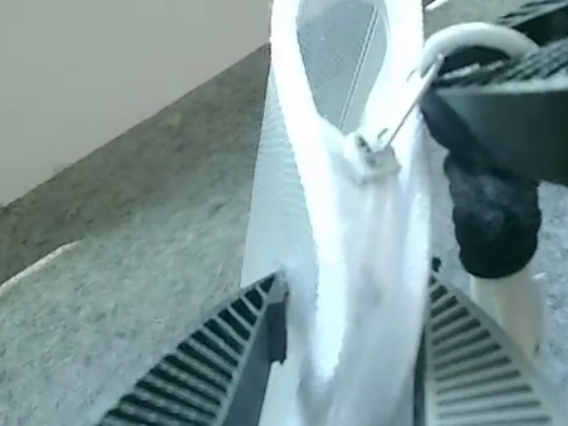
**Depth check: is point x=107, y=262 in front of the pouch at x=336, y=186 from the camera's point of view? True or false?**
false

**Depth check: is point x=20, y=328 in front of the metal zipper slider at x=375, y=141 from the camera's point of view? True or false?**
false

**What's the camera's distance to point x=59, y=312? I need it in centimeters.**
roughly 36.6cm

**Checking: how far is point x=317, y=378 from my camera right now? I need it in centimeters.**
roughly 11.0cm

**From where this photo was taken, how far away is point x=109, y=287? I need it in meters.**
roughly 0.367m

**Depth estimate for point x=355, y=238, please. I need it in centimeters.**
roughly 10.8cm

